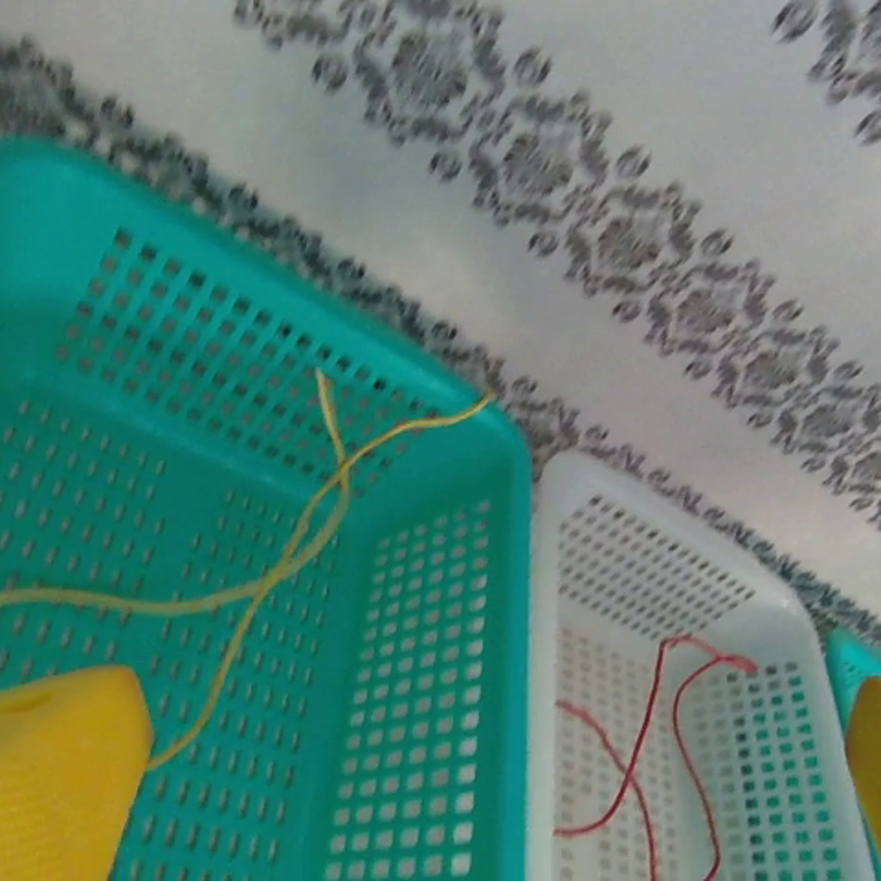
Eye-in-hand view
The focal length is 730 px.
the teal basket located at (122, 439) vs the white basket located at (632, 573) closer to fingers:
The teal basket.
